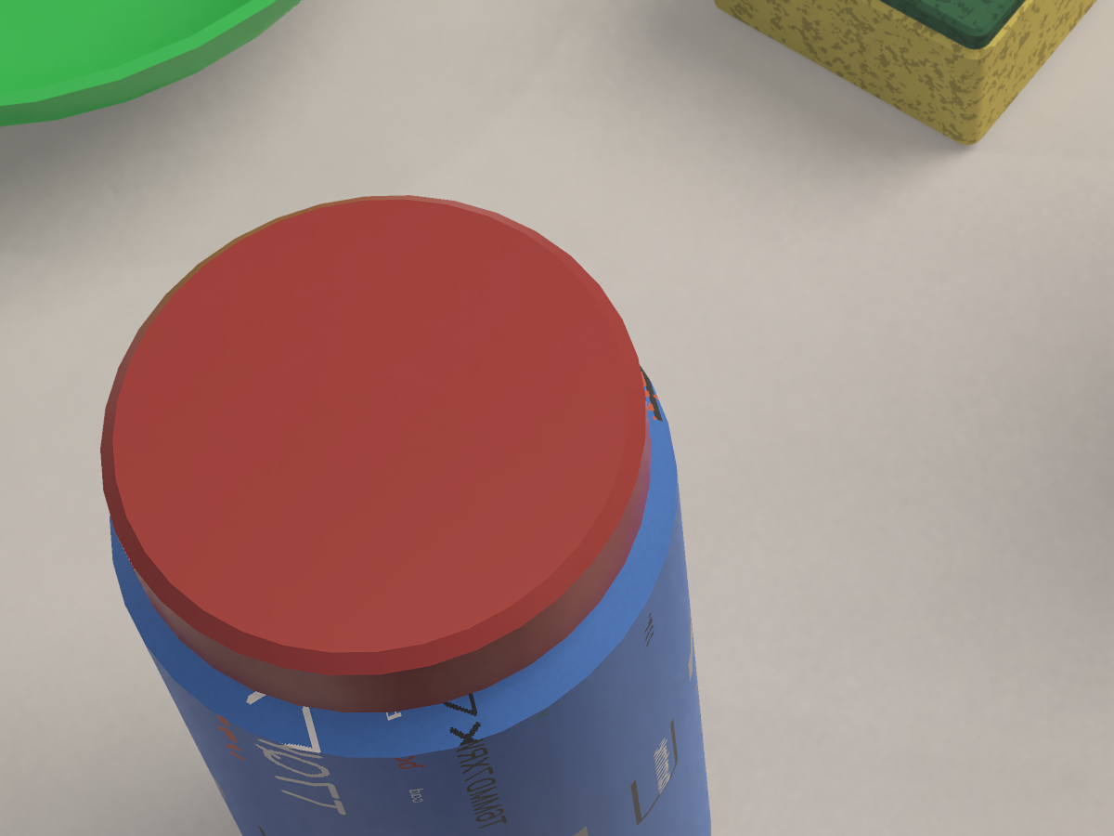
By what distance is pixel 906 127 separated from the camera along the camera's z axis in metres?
0.534

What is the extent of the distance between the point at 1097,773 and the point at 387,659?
18.6 cm

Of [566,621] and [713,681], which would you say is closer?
[566,621]

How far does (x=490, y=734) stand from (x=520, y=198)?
21.5 cm

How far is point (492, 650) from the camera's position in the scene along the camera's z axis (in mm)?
323

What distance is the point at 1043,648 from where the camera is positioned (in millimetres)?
478

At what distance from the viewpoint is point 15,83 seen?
1.794 feet

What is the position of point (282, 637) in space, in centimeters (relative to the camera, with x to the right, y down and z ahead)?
(-3.2, 2.6, 32.2)

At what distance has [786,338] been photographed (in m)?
0.513

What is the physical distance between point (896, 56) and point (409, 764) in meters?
0.230

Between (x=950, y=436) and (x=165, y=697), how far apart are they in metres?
0.149

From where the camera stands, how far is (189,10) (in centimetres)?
55.7

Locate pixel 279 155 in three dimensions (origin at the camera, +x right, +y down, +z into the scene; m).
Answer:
(-0.055, -0.052, 0.544)

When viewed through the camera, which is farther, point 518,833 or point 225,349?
point 518,833

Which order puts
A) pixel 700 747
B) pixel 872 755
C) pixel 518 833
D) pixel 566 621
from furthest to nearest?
pixel 872 755 > pixel 700 747 > pixel 518 833 > pixel 566 621

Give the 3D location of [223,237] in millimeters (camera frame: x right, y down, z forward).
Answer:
(-65, -35, 535)

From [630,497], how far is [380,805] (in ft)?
0.178

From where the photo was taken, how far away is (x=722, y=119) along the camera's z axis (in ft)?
1.769

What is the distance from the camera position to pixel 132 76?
1.637 ft

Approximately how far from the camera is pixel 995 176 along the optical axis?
52.7cm

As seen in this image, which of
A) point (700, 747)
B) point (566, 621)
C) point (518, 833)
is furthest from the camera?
point (700, 747)

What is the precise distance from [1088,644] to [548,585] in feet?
0.597
